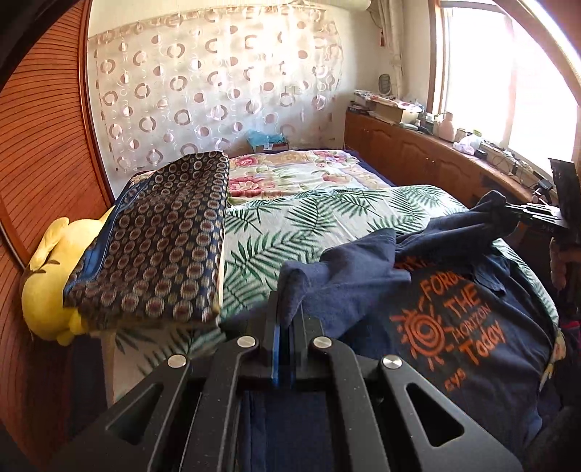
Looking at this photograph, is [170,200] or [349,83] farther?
[349,83]

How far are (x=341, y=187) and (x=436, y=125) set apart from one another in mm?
1218

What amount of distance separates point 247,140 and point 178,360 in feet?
6.705

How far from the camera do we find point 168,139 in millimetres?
1595

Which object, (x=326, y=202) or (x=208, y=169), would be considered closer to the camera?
(x=208, y=169)

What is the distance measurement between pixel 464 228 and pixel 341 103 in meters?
2.154

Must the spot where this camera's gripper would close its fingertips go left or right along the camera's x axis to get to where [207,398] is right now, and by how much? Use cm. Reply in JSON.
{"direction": "left", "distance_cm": 2.2}

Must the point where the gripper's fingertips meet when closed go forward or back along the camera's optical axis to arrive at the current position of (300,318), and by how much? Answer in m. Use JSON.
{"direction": "back", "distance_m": 0.035}

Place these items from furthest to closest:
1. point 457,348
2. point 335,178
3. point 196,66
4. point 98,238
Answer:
point 196,66
point 335,178
point 98,238
point 457,348

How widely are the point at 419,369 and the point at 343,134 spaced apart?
7.657 feet

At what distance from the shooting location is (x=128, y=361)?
0.535 ft

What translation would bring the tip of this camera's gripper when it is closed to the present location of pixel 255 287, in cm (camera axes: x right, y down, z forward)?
(-3.3, 1.3, 11.5)

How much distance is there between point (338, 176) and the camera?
1133 millimetres

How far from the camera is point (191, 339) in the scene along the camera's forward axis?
0.193m

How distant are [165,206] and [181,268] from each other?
0.107 m

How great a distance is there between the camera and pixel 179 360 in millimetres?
64

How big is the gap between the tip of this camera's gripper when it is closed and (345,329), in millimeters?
62

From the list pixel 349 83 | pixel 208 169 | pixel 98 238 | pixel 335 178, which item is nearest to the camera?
pixel 98 238

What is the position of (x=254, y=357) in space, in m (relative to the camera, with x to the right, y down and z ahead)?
(-0.011, 0.040, 0.072)

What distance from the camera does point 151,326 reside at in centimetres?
19.1

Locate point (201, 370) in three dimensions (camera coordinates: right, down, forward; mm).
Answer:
(-28, 43, 64)

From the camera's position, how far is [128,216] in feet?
0.752

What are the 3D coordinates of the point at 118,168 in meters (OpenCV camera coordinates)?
(-1.524, -0.692, 1.551)

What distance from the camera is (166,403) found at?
45 mm

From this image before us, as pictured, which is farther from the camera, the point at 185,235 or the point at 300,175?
the point at 300,175

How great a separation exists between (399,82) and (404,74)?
0.442 ft

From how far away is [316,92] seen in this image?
1.716 m
